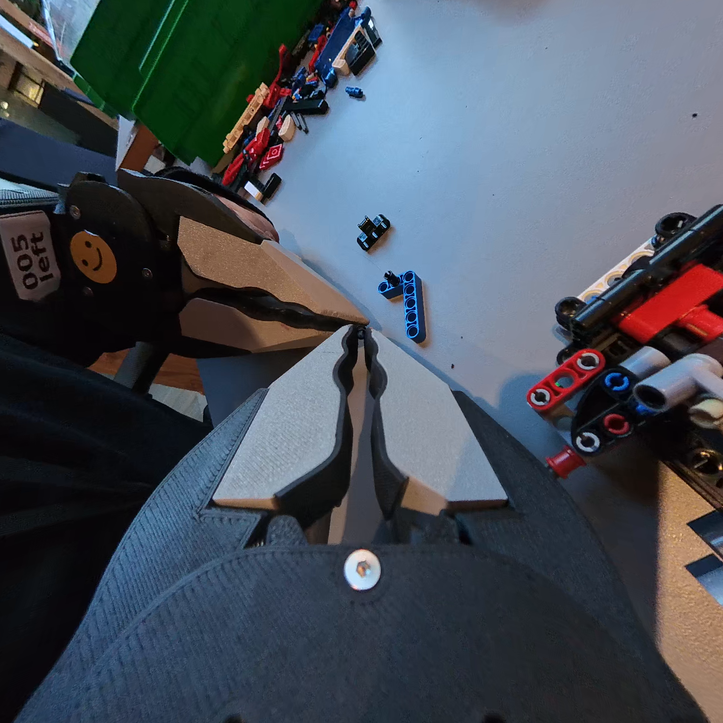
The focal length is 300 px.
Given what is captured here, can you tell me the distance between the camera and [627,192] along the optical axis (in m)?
0.117

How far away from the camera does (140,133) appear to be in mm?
572

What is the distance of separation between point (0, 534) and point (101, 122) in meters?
5.559

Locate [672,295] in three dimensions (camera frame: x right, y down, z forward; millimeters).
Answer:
(81, -17, 79)

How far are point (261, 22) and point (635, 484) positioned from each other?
53.5cm

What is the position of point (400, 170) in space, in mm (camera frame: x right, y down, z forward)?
(26, -126, 200)

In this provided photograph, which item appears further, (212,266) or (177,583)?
(212,266)

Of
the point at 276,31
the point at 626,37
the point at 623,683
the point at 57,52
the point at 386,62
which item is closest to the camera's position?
the point at 623,683

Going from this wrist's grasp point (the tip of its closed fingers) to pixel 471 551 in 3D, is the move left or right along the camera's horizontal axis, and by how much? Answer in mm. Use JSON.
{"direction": "right", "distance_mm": 19}

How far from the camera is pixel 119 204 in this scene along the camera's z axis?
5.59 inches

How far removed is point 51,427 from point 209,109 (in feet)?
1.318

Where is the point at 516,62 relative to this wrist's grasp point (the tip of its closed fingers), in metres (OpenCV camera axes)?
(0.086, -0.150, 0.014)

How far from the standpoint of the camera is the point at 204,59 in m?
0.349

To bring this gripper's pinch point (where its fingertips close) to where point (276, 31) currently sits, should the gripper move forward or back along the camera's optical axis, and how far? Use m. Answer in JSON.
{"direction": "forward", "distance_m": 0.206}

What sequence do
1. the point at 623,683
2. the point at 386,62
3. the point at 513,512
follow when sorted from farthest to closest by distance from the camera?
the point at 386,62
the point at 513,512
the point at 623,683

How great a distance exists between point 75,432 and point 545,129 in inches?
14.56

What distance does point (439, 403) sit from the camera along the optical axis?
0.091 metres

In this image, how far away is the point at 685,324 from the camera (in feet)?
0.255

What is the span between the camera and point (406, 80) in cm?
22.3

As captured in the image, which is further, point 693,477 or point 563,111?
point 563,111

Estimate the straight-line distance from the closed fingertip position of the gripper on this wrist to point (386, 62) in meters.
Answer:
0.247

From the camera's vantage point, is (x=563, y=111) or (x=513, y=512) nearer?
(x=513, y=512)

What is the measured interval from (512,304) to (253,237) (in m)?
0.121

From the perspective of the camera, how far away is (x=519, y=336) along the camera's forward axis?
0.127 metres

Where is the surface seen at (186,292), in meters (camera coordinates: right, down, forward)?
(-0.098, -0.039, 0.170)

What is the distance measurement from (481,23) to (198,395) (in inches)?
79.49

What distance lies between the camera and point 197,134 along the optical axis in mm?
397
